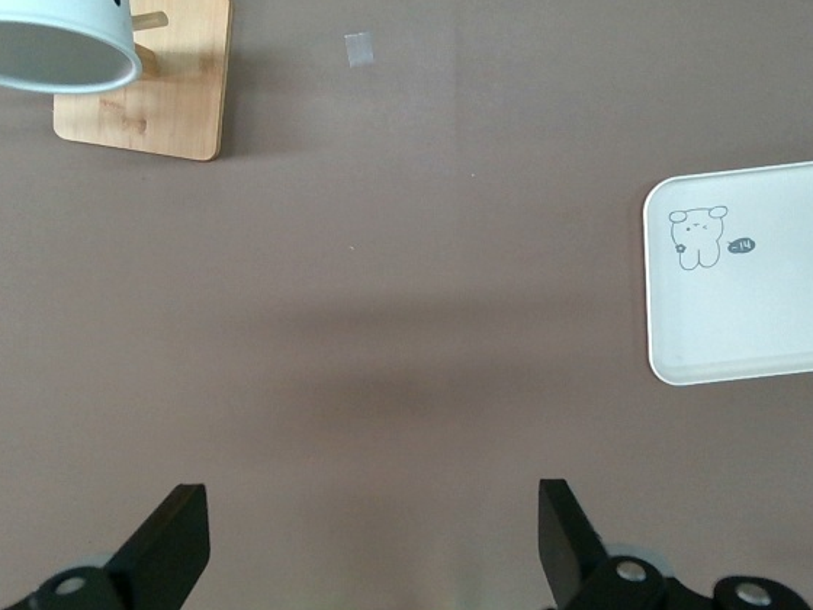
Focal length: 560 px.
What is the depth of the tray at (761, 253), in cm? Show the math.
Physical span ≈ 21.9 cm
Edges: (751, 169), (773, 374)
Span in pixels = √((773 − 751)² + (374 − 169)²) = 206 px
Distance from the camera = focal length × physical span ÷ span in pixels = 560 × 21.9 ÷ 206 = 59.5 cm
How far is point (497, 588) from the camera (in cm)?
64.5
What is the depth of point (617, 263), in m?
0.577
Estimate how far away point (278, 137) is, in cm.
55.6
